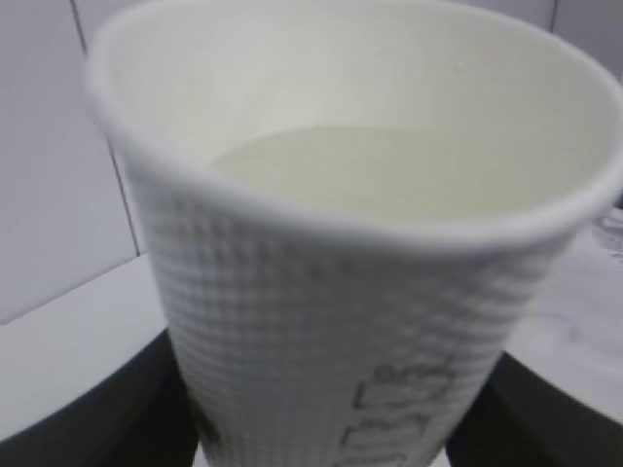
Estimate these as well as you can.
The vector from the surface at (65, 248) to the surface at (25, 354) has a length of 12.9 cm.
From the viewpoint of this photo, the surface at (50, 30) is 37.2 cm away.
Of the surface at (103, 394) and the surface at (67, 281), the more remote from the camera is the surface at (67, 281).
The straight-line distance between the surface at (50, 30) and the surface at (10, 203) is 14.6 cm.
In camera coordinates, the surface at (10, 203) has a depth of 40.4 cm.
